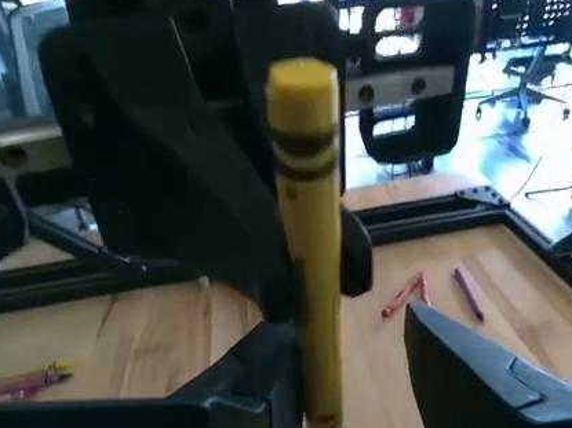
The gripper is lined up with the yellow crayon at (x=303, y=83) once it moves 0.5 inches left and 2.2 inches up.
